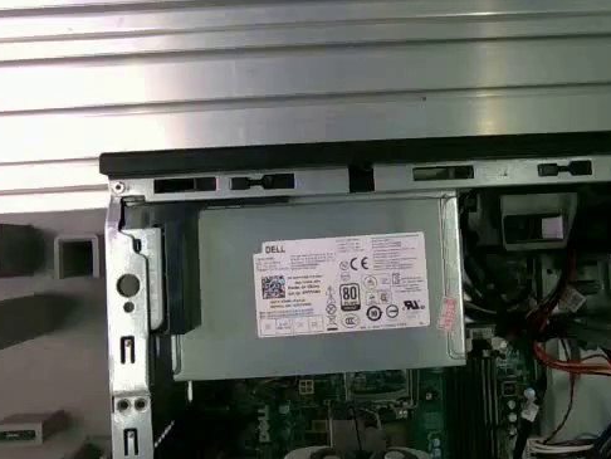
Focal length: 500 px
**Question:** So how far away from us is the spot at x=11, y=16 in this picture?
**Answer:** That's 38.8 centimetres.

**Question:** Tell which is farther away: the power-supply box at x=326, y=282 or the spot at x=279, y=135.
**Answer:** The spot at x=279, y=135, I'd say.

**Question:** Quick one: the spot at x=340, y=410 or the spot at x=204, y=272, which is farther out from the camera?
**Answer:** the spot at x=340, y=410

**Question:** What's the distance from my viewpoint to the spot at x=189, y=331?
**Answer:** That's 21.8 centimetres.

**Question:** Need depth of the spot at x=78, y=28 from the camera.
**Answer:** I'd say 38.7 centimetres.

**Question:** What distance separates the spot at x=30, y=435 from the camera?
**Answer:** 35.2 centimetres.

